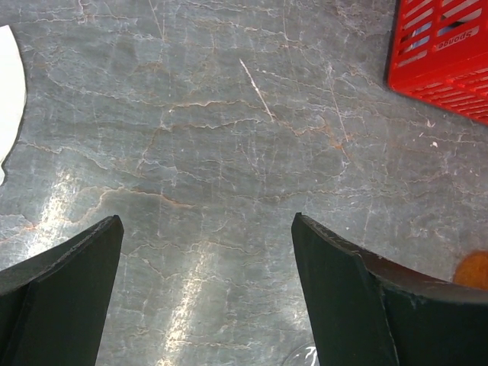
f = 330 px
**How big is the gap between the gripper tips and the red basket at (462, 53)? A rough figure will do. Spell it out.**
Twenty-seven centimetres

